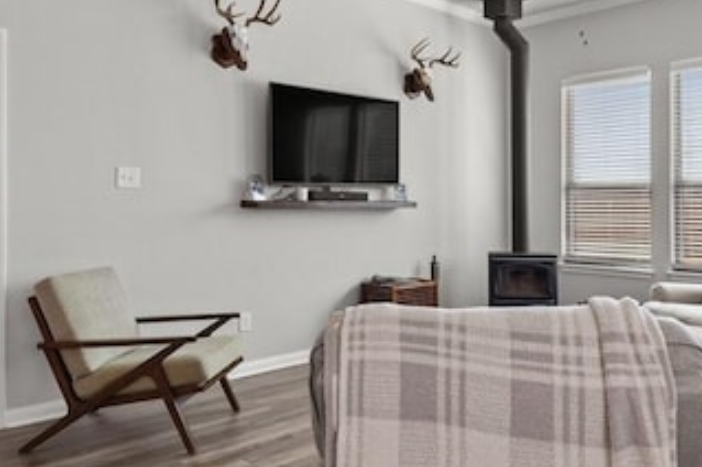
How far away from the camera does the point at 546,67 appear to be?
6.36m

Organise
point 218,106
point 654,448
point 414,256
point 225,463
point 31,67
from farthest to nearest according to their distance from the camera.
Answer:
point 414,256 > point 218,106 > point 31,67 > point 225,463 > point 654,448

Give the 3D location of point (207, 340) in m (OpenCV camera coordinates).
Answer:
(-0.75, 0.58, 3.75)

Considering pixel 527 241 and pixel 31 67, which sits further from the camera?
pixel 527 241

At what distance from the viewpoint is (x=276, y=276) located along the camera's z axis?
16.3 feet

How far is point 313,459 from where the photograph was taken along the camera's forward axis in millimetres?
3213

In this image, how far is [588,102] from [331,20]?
2.59 meters

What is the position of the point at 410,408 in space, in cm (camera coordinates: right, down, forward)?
(14, 38, 146)

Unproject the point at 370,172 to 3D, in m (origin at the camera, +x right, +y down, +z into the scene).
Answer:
(0.18, -0.49, 5.38)

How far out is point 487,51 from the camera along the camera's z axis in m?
6.51

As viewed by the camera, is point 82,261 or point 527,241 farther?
point 527,241

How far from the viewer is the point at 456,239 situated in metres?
6.21

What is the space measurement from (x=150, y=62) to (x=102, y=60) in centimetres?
29

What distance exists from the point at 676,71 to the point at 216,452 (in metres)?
4.64

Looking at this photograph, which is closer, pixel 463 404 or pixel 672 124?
pixel 463 404

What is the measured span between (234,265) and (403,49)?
8.03ft

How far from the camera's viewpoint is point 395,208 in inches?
220

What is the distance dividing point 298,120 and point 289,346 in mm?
1677

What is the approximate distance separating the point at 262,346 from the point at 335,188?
1.30 m

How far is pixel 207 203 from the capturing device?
460cm

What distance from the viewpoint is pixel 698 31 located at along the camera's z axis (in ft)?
16.9

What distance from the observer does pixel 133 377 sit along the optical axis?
332 centimetres

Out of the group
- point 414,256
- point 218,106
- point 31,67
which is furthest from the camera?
point 414,256
